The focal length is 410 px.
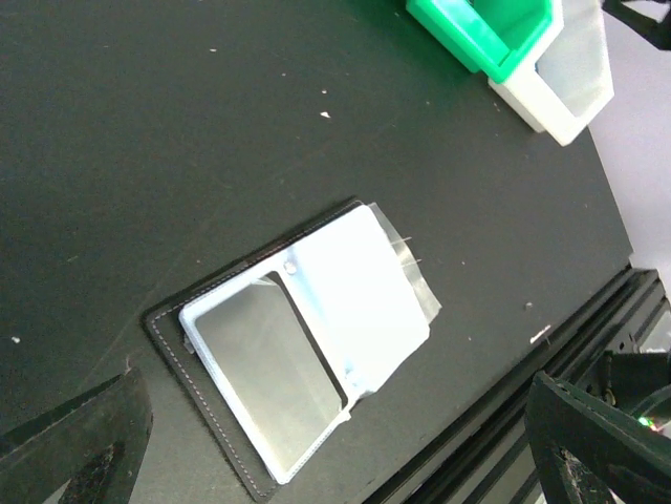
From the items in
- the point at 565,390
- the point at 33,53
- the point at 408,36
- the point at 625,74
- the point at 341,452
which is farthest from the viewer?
the point at 625,74

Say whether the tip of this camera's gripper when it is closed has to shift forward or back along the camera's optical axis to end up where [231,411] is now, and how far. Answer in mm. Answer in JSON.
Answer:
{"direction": "forward", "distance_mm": 95}

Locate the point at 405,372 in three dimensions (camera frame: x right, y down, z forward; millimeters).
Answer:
(45, 76, 268)

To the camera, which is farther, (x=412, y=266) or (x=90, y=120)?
(x=412, y=266)

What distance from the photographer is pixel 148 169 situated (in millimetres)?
196

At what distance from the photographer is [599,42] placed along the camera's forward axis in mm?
453

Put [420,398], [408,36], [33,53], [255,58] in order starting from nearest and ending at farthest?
[33,53] → [255,58] → [420,398] → [408,36]

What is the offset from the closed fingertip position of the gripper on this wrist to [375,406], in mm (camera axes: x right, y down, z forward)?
(23, 58, 152)

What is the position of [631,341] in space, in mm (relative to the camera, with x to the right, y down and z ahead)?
(354, 104, 489)

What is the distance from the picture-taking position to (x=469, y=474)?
284 millimetres

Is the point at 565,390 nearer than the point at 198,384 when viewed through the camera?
Yes

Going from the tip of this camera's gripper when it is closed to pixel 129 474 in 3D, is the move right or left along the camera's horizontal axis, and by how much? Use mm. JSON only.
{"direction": "left", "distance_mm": 44}

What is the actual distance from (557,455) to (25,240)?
0.191 metres

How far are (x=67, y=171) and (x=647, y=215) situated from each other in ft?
2.439

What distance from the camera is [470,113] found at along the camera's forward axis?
0.392m

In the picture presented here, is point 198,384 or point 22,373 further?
point 198,384

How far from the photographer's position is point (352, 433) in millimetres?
233

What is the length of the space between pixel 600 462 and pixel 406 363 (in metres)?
0.204

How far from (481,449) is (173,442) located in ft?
0.737

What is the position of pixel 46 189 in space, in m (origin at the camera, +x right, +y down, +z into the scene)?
(-0.121, -0.027, 0.169)

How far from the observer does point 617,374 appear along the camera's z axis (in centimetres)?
40.4

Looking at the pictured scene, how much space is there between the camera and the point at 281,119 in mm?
252

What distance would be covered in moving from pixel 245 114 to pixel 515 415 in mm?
304

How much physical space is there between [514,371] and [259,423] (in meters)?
0.243

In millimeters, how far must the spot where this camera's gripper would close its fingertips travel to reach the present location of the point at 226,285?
115

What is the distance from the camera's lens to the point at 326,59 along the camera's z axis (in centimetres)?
28.8

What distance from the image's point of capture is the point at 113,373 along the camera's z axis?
16.9cm
